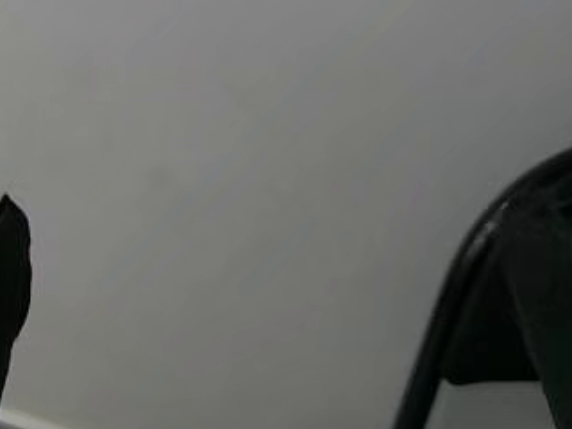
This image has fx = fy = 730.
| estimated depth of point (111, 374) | 0.788 m |
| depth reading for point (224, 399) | 0.797 m |
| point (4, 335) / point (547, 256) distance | 0.067 m |
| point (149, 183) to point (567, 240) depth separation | 0.522 m |
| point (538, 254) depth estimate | 0.094 m |
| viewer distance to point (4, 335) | 0.090 m |
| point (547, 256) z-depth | 0.091 m |
